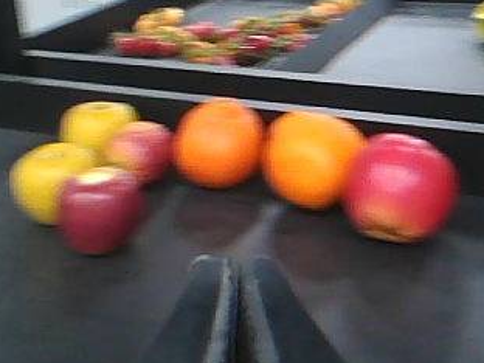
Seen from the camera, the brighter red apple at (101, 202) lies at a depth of 68 cm.
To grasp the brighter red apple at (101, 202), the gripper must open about 8 cm.
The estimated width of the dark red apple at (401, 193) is 9 cm.
